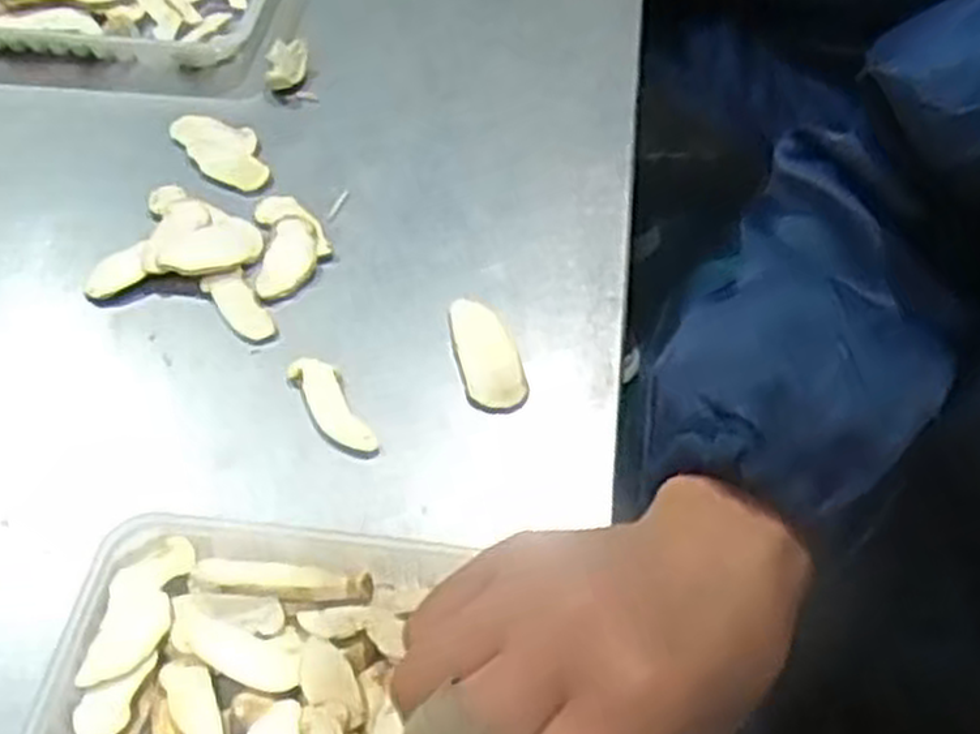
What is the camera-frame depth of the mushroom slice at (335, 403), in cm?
42.0
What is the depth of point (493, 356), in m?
0.431
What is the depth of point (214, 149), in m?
0.524
